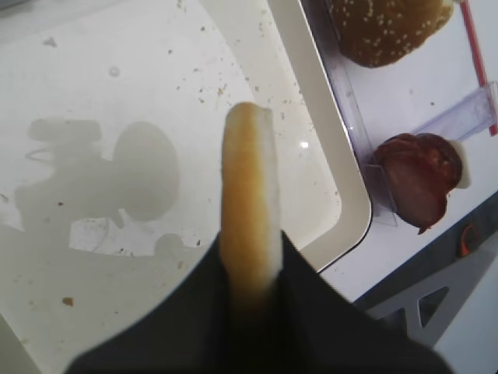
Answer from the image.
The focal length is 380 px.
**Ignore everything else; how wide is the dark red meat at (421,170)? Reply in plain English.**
5.3 centimetres

